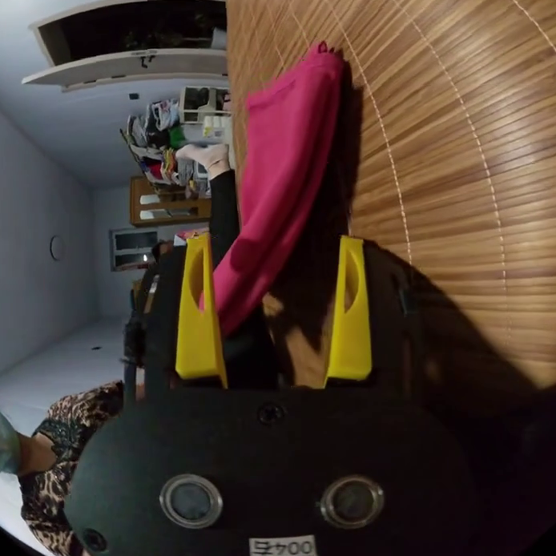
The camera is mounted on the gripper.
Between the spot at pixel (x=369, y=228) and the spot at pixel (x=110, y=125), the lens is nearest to the spot at pixel (x=369, y=228).
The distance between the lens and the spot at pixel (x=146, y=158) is 2.84 m.
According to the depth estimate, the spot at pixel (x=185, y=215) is 4.82 m from the camera.
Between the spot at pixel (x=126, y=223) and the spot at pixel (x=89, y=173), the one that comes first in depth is the spot at pixel (x=89, y=173).
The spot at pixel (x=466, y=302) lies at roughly 0.11 m from the camera.
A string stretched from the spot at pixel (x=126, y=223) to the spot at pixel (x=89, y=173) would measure 1.64 m.
